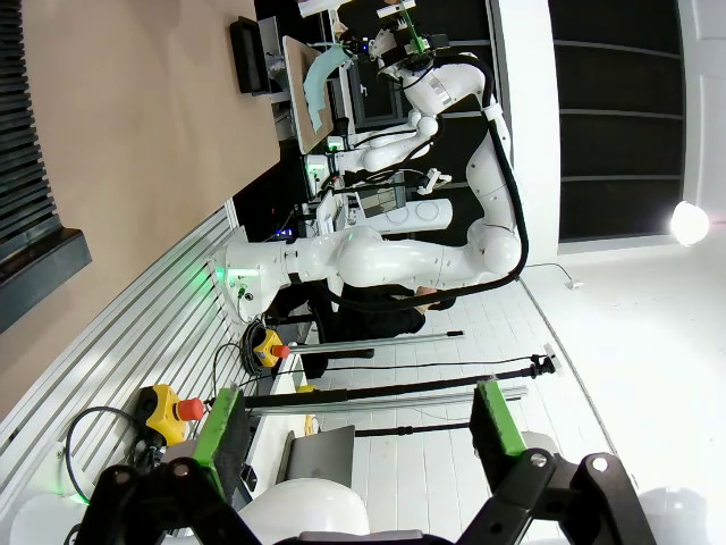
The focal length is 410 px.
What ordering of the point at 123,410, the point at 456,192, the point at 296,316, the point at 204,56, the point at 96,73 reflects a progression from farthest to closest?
the point at 456,192, the point at 296,316, the point at 204,56, the point at 123,410, the point at 96,73

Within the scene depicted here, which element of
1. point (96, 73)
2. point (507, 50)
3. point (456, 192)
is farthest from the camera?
point (456, 192)

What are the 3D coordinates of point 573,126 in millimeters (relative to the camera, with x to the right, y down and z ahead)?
(2708, -1947, 4541)

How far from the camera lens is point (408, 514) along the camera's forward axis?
2.333 meters

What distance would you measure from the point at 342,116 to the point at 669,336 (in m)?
4.049

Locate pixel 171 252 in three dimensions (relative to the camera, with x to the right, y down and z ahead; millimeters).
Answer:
(-378, -52, 757)

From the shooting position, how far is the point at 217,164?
673 millimetres

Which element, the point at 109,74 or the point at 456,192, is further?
the point at 456,192

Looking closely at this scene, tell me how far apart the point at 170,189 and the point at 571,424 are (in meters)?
3.199

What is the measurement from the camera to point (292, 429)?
47.01 inches

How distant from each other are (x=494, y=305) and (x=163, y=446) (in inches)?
167.35

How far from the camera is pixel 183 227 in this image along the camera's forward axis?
545mm

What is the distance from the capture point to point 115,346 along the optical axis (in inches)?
21.91

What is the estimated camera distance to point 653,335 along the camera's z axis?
11.222 ft

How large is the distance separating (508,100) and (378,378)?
3408mm

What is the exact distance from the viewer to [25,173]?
0.778 feet

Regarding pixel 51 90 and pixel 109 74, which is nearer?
pixel 51 90

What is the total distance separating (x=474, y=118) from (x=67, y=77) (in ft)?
16.186

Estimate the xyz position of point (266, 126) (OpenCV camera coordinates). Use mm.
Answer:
(-237, -375, 950)

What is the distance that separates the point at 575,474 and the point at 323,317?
2707 millimetres

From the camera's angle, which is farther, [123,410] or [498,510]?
[123,410]

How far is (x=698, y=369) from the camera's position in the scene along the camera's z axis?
112.37 inches

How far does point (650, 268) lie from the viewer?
4.549m
